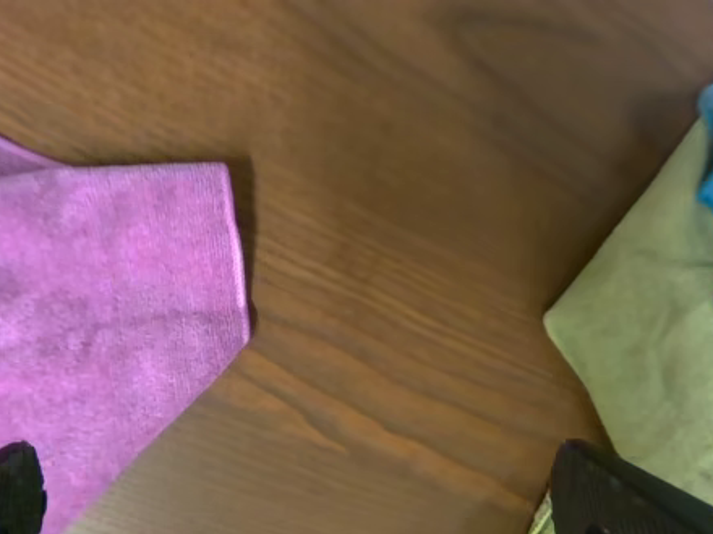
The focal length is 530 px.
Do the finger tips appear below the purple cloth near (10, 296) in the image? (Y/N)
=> Y.
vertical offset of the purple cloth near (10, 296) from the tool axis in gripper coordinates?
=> You'd move 0.036m down.
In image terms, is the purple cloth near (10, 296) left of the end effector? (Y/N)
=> Y
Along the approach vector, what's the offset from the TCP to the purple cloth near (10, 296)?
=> Around 0.151m forward.
